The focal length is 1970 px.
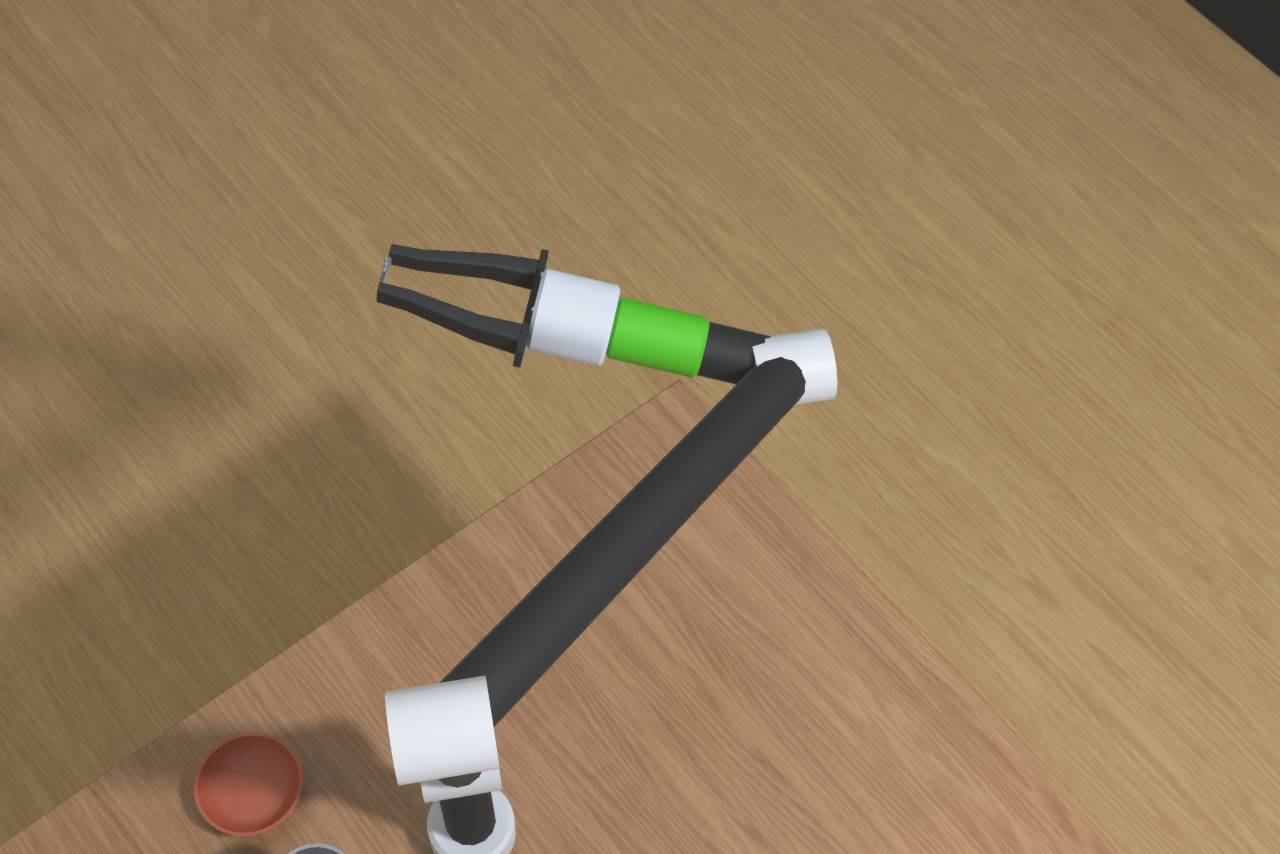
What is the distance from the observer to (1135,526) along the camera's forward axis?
2.667 metres

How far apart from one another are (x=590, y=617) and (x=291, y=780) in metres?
0.530

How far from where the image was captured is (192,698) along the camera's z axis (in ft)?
8.300

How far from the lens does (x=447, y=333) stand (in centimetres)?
281.3

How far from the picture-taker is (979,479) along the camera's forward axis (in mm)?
2701

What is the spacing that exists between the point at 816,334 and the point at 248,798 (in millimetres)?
633

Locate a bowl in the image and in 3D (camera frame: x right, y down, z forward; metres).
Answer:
(248, 784), at (-0.336, 0.307, 1.692)

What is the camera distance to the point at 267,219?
291.1cm

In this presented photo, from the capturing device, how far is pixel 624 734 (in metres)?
1.722

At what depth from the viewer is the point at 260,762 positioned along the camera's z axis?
66.99 inches

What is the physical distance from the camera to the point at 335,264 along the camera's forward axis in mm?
2872

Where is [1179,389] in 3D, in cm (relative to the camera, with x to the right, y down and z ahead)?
(75.9, -5.3, 277.7)

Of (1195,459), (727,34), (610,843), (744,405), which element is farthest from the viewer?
(727,34)

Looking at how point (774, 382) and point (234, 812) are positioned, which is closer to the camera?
point (774, 382)

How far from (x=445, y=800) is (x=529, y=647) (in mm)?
382

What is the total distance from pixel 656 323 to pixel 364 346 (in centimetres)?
135.9

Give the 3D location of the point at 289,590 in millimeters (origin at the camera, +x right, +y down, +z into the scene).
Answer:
(-463, 216, 2608)

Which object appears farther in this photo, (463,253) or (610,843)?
(610,843)
